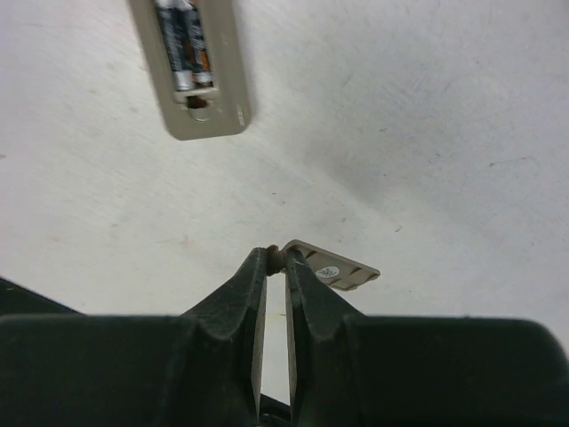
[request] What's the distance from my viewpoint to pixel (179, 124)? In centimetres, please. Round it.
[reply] 19 centimetres.
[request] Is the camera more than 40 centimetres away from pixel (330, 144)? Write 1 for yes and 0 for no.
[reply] 0
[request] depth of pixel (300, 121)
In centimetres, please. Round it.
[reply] 20 centimetres.
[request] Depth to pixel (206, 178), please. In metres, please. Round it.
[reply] 0.23 metres.
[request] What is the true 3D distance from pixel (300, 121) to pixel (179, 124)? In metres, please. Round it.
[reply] 0.07 metres.
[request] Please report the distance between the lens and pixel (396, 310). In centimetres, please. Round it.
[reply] 28 centimetres.
